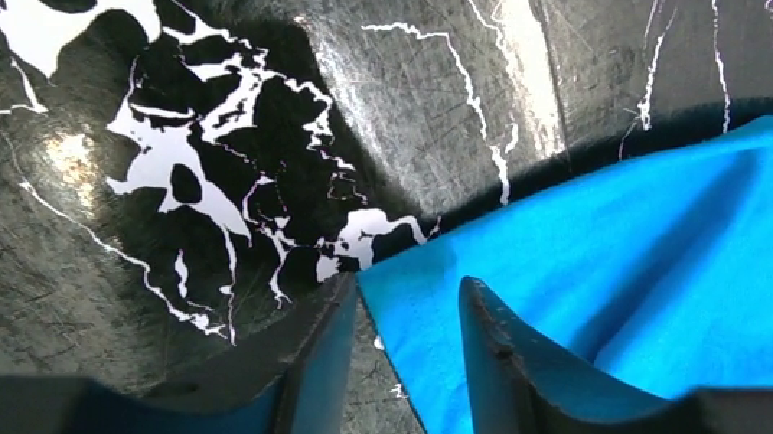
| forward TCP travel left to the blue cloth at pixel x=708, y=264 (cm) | 3.1 |
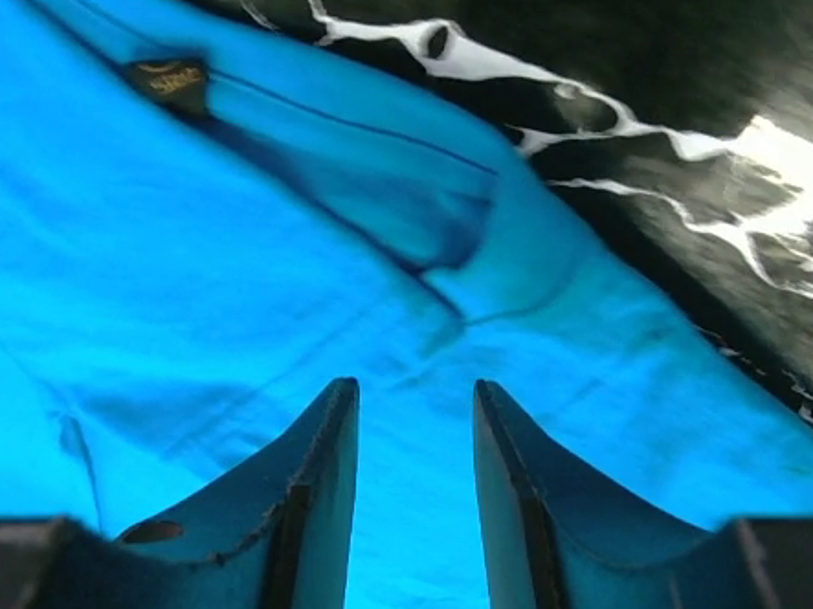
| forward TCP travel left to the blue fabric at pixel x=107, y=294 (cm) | 5.0 |
